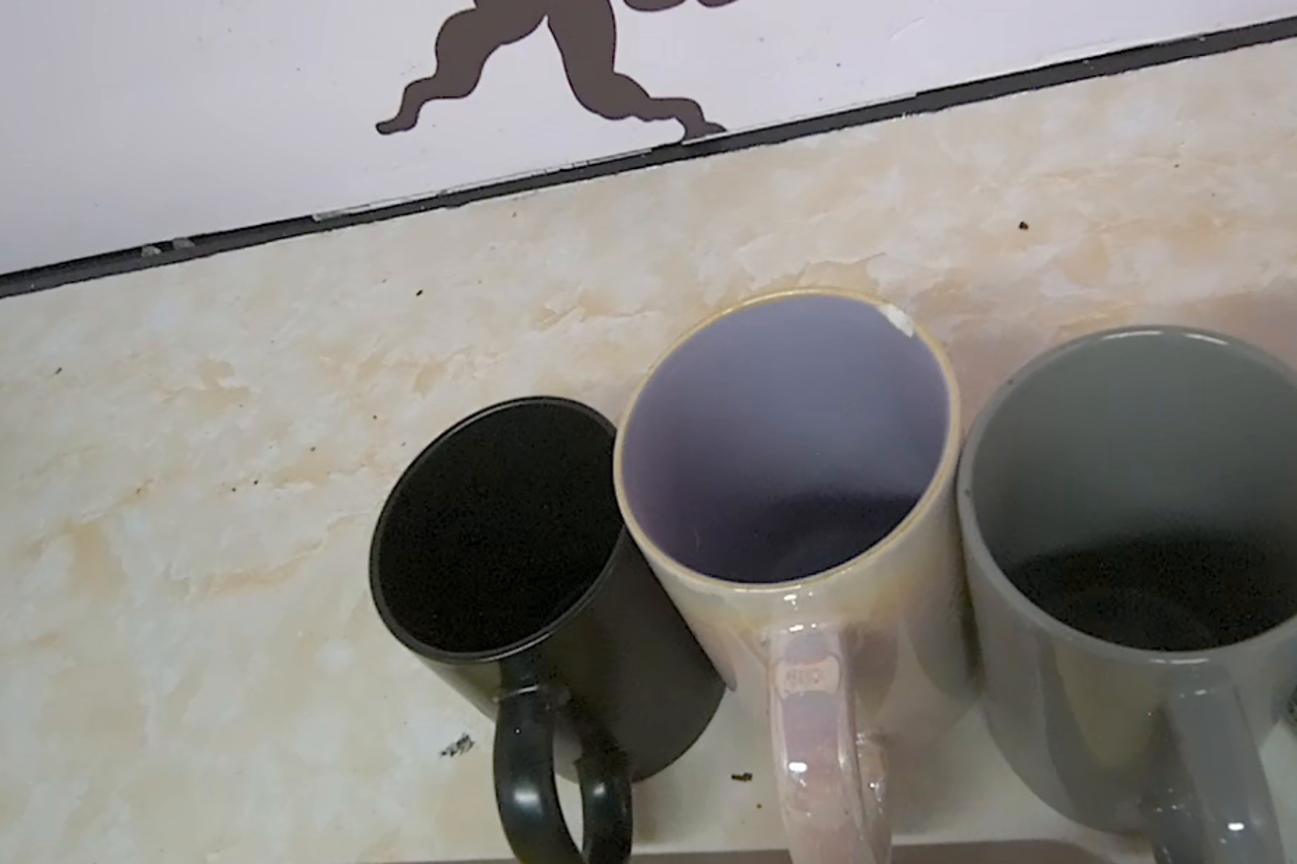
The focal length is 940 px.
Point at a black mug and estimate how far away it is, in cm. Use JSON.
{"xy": [510, 579], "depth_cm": 31.3}
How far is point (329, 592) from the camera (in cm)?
39.2
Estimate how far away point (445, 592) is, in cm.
28.7
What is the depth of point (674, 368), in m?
0.25
